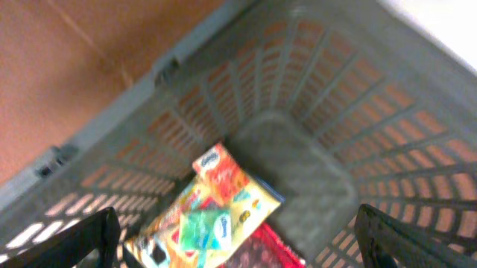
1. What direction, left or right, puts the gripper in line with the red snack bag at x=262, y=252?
Right!
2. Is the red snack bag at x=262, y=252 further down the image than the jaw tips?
Yes.
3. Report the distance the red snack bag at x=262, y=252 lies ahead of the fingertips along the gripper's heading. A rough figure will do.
I'd say 0.18 meters.
